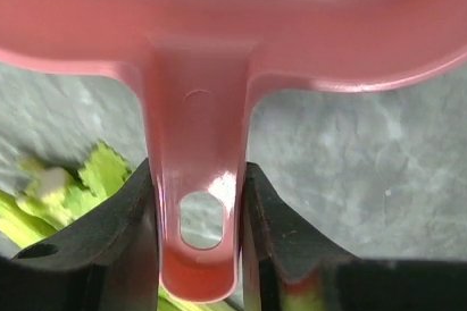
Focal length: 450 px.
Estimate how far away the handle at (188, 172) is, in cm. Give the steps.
Physical size ≈ 2.4 cm
Edges: (152, 172), (243, 174)
Size in the image = √((243 − 152)² + (174 − 172)²) = 91 px
Distance from the camera = focal length × physical size / size in the image = 450 × 2.4 / 91 = 11.9 cm
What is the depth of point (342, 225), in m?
0.217
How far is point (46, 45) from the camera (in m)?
0.102
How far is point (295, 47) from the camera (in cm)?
10.8
